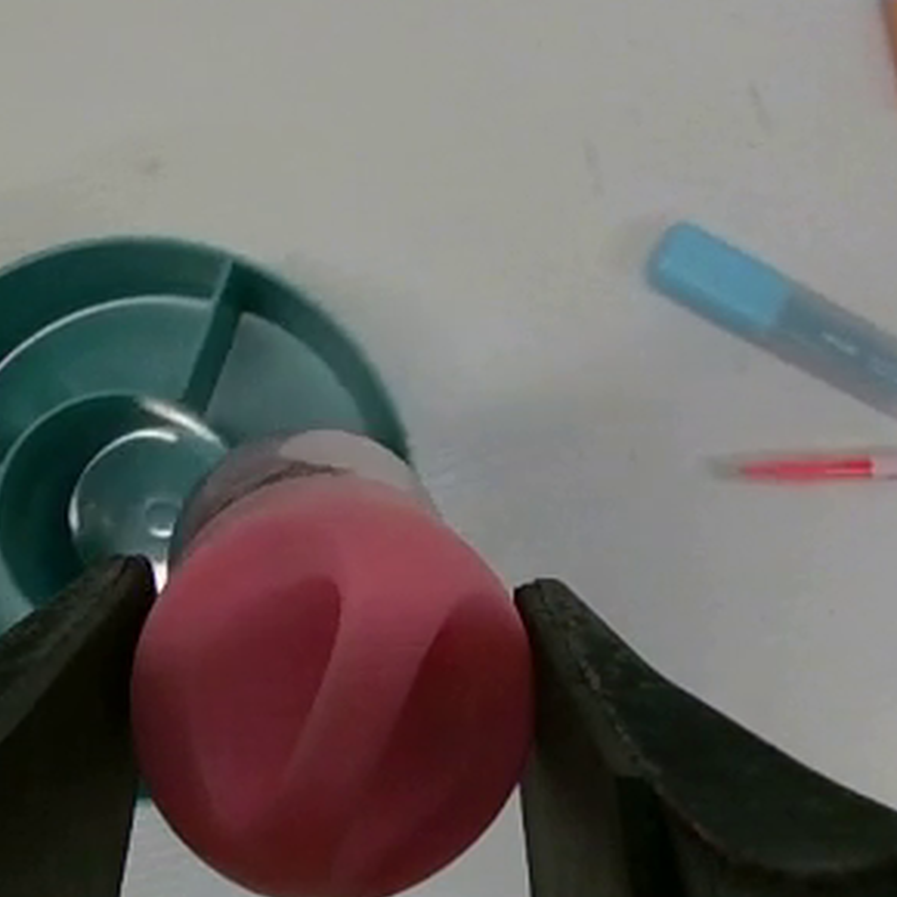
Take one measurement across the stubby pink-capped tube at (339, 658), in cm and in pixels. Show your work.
True size ≈ 4.2 cm
Edges: (158, 809), (472, 549)
Apparent size = √((472 − 158)² + (809 − 549)²) = 408 px
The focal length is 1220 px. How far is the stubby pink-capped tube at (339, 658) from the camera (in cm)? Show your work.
Depth = focal length × true size / apparent size = 1220 × 4.2 / 408 = 12.6 cm
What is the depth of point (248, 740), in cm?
12.1
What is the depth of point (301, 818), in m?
0.120
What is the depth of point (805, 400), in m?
0.426
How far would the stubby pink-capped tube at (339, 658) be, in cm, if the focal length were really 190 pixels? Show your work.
Depth = focal length × true size / apparent size = 190 × 4.2 / 408 = 2.0 cm
